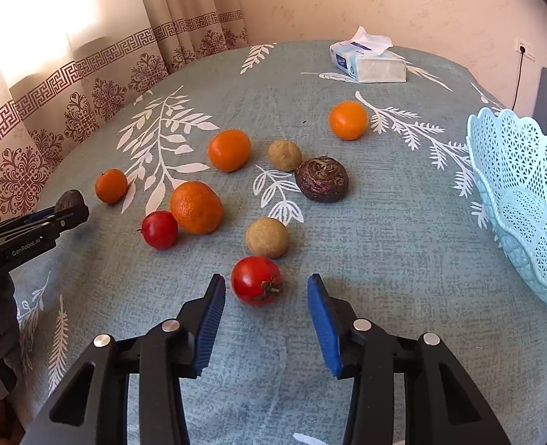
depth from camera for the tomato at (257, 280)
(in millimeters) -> 116
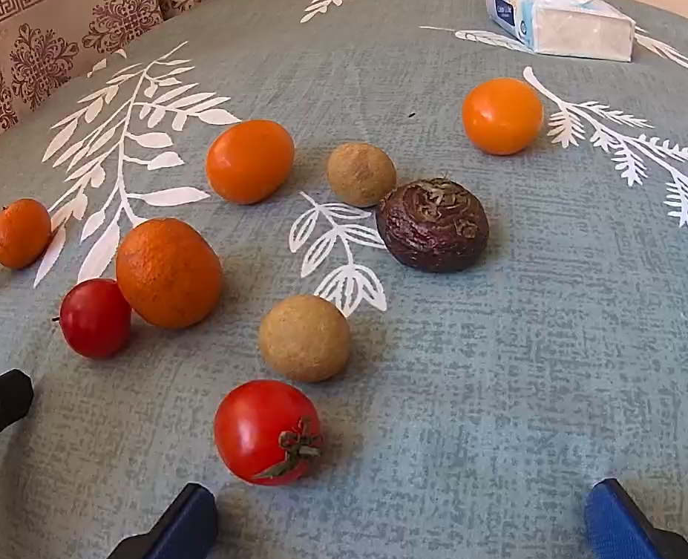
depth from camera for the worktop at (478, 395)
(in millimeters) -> 121
